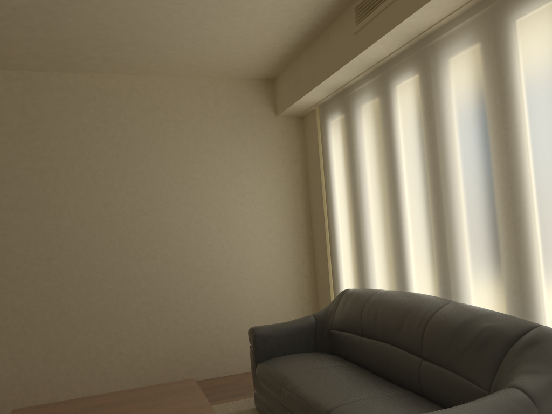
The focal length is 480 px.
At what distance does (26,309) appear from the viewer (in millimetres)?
4189

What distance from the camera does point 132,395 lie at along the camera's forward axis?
9.33 feet

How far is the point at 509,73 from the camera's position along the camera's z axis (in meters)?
2.52

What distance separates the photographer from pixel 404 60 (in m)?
3.38

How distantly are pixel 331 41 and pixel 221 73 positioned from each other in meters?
1.40

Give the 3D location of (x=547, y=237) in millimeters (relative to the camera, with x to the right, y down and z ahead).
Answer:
(1337, 153, 2356)

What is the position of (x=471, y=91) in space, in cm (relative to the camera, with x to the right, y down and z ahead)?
(114, -67, 278)

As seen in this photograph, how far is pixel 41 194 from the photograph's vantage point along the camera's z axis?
14.1ft

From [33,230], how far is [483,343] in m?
3.74

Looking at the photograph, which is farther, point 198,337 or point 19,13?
point 198,337

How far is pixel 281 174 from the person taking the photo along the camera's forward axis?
16.6 ft

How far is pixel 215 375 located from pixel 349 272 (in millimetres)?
1686

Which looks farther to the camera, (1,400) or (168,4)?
(1,400)

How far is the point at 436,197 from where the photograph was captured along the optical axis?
3.13m

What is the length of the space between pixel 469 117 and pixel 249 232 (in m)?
2.65

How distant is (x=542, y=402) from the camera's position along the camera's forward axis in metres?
1.89

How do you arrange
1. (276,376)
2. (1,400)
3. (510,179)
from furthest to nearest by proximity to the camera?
(1,400) > (276,376) > (510,179)

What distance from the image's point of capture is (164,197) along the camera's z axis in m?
4.65

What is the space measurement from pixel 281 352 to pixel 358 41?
2.40 m

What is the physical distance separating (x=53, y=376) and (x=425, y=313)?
130 inches

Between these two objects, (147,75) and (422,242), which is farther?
(147,75)

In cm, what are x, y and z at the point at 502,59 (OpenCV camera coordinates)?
(121, -79, 256)

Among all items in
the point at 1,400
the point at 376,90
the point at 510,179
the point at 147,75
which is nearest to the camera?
the point at 510,179
